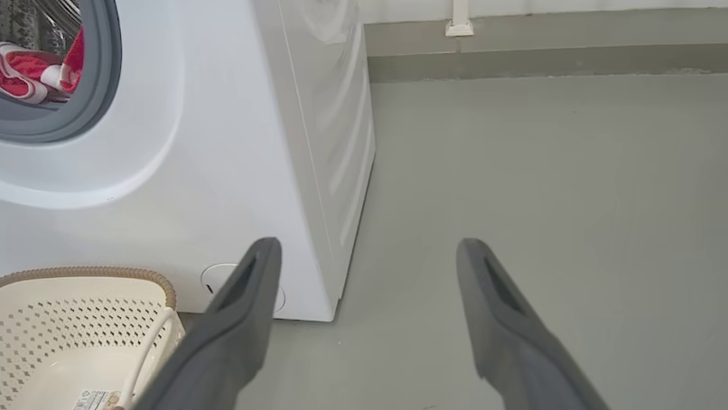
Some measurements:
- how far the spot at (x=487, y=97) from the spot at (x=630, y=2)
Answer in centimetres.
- I get 48.3 centimetres.
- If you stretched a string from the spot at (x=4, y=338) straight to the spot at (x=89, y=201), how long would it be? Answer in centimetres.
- About 23.3 centimetres, straight-line.
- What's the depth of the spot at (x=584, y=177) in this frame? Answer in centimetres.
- About 73.6 centimetres.
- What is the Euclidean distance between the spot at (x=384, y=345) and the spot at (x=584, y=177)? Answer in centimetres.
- About 44.5 centimetres, straight-line.
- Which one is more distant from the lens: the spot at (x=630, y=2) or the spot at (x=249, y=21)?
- The spot at (x=630, y=2), it's more distant.
